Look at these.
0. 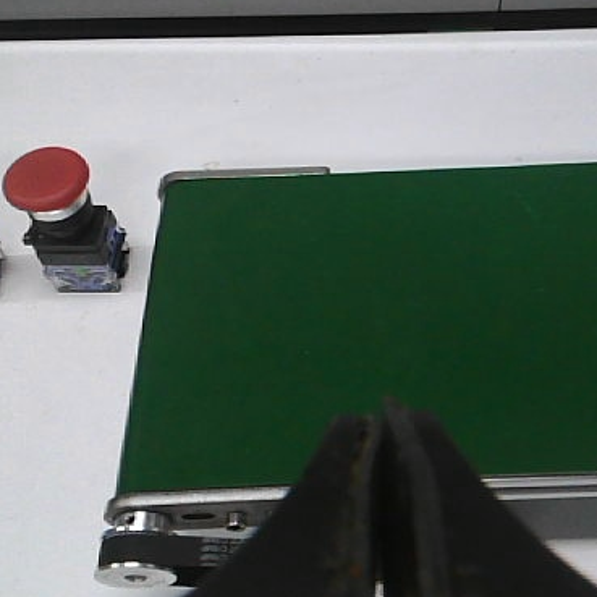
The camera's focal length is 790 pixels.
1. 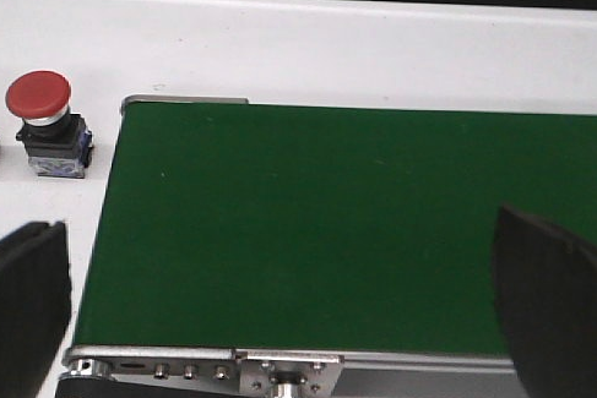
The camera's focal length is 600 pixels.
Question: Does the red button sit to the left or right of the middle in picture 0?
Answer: left

